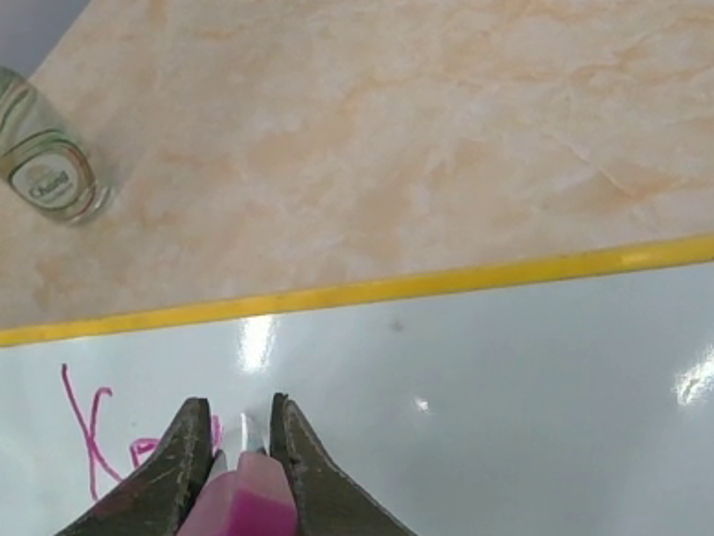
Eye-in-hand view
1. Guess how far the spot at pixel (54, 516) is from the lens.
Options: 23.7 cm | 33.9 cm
23.7 cm
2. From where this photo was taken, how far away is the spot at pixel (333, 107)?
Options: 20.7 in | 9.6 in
20.7 in
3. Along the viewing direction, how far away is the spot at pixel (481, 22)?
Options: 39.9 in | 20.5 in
20.5 in
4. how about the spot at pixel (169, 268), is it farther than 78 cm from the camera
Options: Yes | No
No
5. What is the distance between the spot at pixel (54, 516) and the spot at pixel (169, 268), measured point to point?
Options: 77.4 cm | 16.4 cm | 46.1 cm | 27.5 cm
27.5 cm
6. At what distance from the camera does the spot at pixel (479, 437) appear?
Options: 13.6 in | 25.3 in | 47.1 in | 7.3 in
7.3 in
